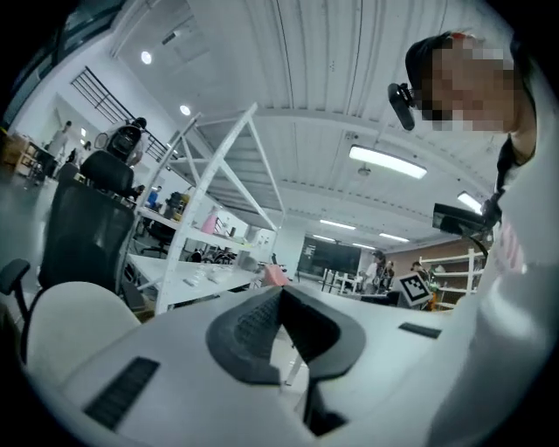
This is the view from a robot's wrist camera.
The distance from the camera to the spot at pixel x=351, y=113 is 1.27 meters.
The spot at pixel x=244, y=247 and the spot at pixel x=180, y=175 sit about 0.87 meters from each other.
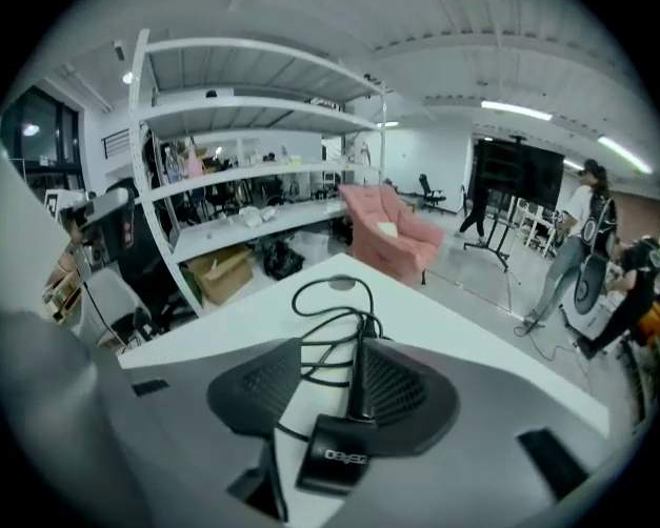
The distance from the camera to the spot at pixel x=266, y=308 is 0.27 meters.
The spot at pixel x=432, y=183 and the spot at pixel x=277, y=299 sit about 5.19 meters from each other.
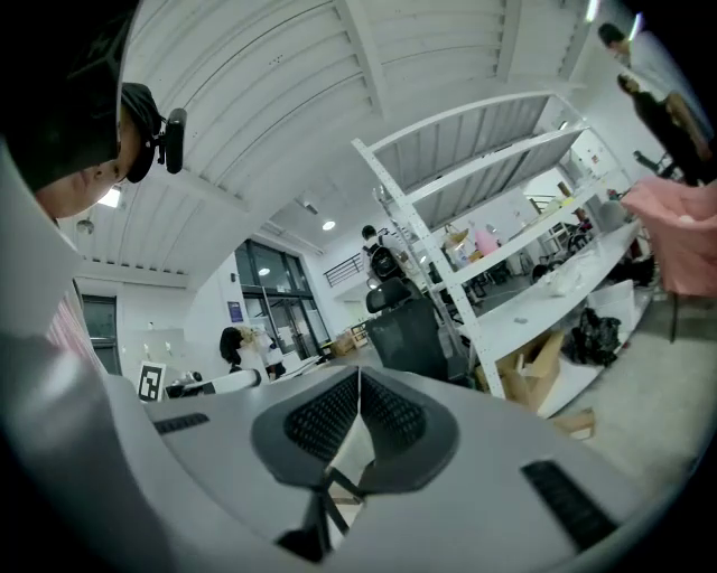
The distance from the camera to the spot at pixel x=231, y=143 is 1.06 meters.
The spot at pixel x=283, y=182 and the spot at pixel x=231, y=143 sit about 0.71 meters from each other.
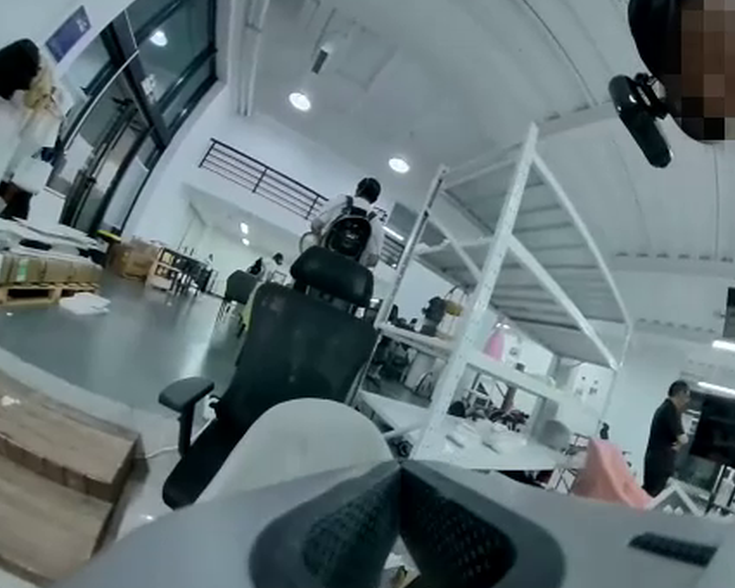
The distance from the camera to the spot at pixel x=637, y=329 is 3.04 meters.
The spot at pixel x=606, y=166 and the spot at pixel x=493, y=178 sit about 1.45 meters from each other.
